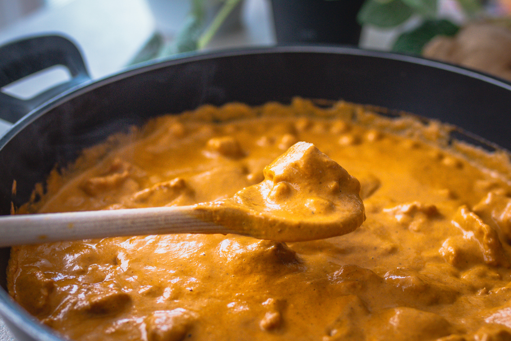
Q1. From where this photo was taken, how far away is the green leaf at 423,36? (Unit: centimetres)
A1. 54.1 cm

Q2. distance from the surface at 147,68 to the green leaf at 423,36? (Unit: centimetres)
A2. 23.8 cm

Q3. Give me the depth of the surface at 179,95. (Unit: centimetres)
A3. 46.2 cm

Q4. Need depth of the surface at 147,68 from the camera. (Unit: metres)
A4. 0.436 m

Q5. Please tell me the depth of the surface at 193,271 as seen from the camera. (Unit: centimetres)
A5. 35.2 cm

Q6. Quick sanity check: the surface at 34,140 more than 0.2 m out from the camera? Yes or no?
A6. yes

